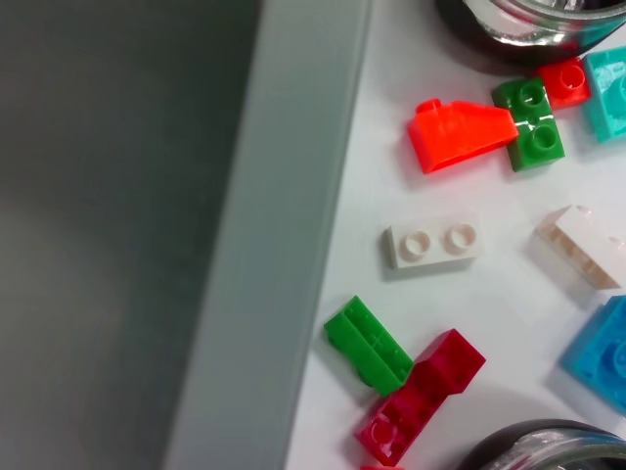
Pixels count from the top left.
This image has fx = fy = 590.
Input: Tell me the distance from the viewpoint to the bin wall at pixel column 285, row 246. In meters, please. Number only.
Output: 0.057
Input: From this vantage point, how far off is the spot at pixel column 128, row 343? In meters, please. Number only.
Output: 0.206
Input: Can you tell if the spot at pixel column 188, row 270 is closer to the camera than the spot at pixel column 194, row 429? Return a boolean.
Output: False
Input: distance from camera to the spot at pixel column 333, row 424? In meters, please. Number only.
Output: 0.210
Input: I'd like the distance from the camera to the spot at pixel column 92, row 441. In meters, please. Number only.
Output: 0.202
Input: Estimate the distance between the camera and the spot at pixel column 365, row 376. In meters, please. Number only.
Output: 0.203
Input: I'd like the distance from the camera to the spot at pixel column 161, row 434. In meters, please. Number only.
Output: 0.203
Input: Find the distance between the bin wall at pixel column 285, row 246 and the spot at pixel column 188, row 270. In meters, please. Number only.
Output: 0.157
